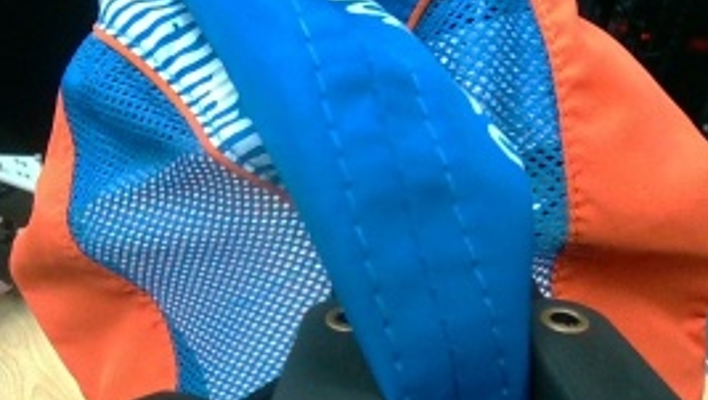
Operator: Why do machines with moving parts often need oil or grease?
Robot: It cuts down friction so the parts wear more slowly and stay cooler.
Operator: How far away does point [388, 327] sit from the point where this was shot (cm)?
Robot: 6.5cm
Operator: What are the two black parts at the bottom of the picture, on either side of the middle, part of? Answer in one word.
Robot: Gripper
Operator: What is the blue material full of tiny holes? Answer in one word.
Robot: Mesh
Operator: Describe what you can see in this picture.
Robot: A blue and orange fabric item fills most of the view, with a wide stitched blue band curving across the front and a blue and white striped part at the upper left. Two black gripper fingers with metal rings reach in from the bottom. The background is mostly dark, with a bit of pale wood-like surface at the lower left.
